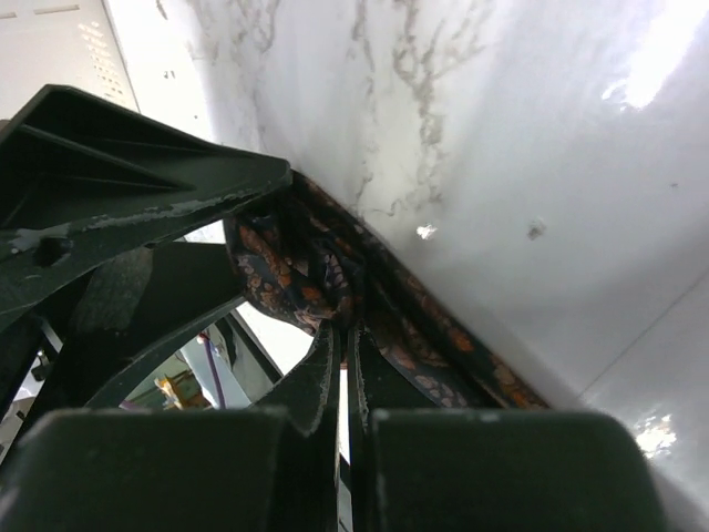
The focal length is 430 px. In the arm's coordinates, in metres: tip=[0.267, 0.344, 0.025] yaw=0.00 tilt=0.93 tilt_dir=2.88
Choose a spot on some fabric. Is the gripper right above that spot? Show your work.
Fabric: pixel (308, 263)
Going straight down, the gripper lands at: (382, 307)
Error right in the picture ≈ -0.019 m
Error up in the picture ≈ 0.017 m
Picture right, in the arm's axes = (cos(yaw), sin(yaw)) = (cos(0.00), sin(0.00)) = (1.000, 0.000)
Picture up, in the arm's axes = (-sin(yaw), cos(yaw)) = (0.000, 1.000)
Move = error right × picture right + error up × picture up = -0.019 × (1.000, 0.000) + 0.017 × (0.000, 1.000) = (-0.019, 0.017) m
Target = tip + move = (0.267, 0.344) + (-0.019, 0.017) = (0.248, 0.361) m
Distance to move = √((-0.019)² + 0.017²) = 0.025 m
Lined up (within 0.02 m)? 0.025 ≥ 0.02, so no
